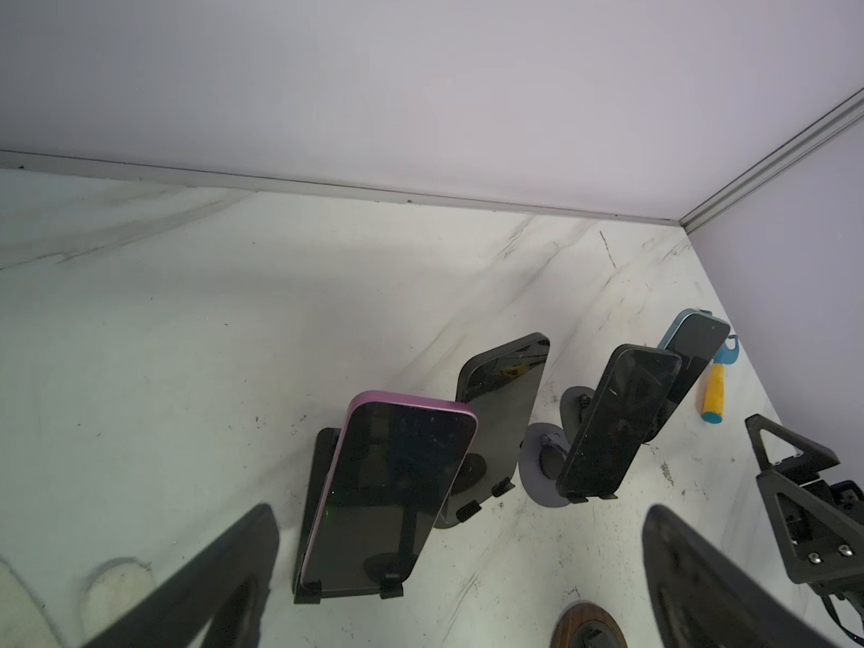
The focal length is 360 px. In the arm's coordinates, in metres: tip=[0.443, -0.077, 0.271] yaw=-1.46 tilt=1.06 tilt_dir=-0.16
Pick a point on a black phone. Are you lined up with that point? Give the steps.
Black phone: pixel (501, 427)
Spot straight below the gripper: (353, 538)
Gap right in the picture ≈ 0.085 m
Gap up in the picture ≈ 0.063 m
Picture right, in the arm's axes = (cos(yaw), sin(yaw)) = (cos(-1.46), sin(-1.46)) = (0.111, -0.994)
Picture up, in the arm's axes = (-sin(yaw), cos(yaw)) = (0.994, 0.111)
Move = gap right * picture right + gap up * picture up = 0.085 * (0.111, -0.994) + 0.063 * (0.994, 0.111) = (0.072, -0.077) m
Target = tip + move = (0.443, -0.077) + (0.072, -0.077) = (0.515, -0.154) m
Distance to move = sqrt(0.072^2 + (-0.077)^2) = 0.105 m
Lined up (within 0.02 m)? 0.105 >= 0.02, so no
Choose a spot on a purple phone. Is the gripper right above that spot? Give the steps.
Purple phone: pixel (393, 493)
Spot straight below the gripper: (353, 538)
Gap right in the picture ≈ 0.014 m
Gap up in the picture ≈ 0.022 m
Picture right, in the arm's axes = (cos(yaw), sin(yaw)) = (cos(-1.46), sin(-1.46)) = (0.111, -0.994)
Picture up, in the arm's axes = (-sin(yaw), cos(yaw)) = (0.994, 0.111)
Move = gap right * picture right + gap up * picture up = 0.014 * (0.111, -0.994) + 0.022 * (0.994, 0.111) = (0.023, -0.011) m
Target = tip + move = (0.443, -0.077) + (0.023, -0.011) = (0.466, -0.088) m
Distance to move = sqrt(0.023^2 + (-0.011)^2) = 0.025 m
Lined up (within 0.02 m)? 0.025 >= 0.02, so no
